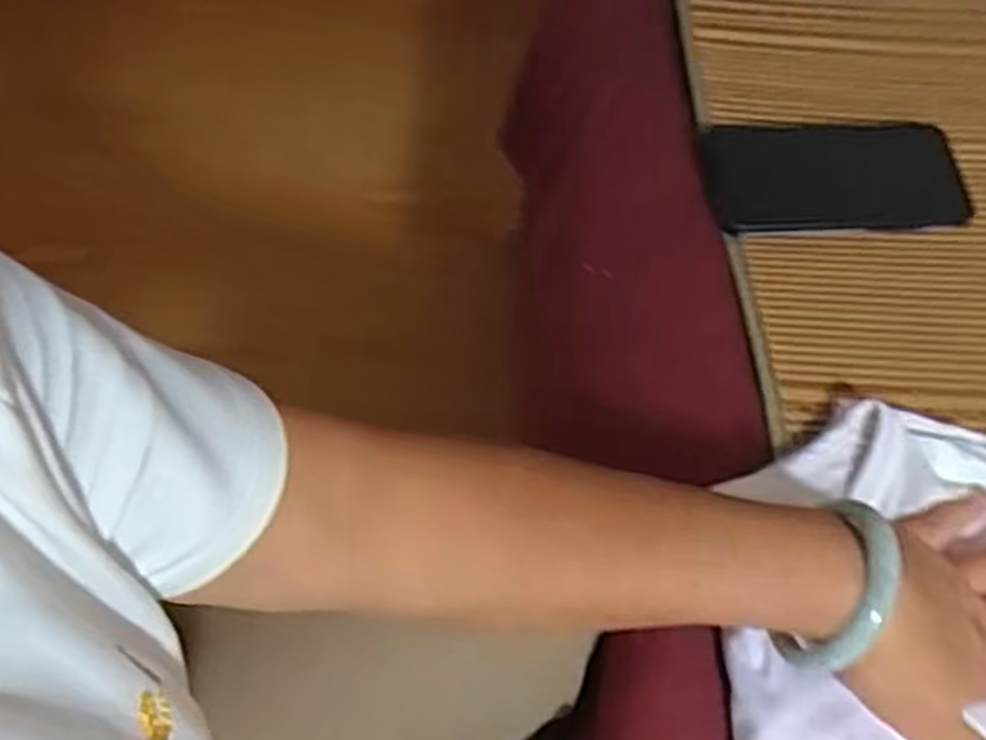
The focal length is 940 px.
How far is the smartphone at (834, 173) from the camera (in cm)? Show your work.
Edge pixels: (702, 182), (964, 177)
Actual span across the line of sight ≈ 16.0 cm
Span in pixels = √((964 − 702)² + (182 − 177)²) = 262 px
Distance from the camera = focal length × actual span ÷ span in pixels = 940 × 16.0 ÷ 262 = 57.4 cm
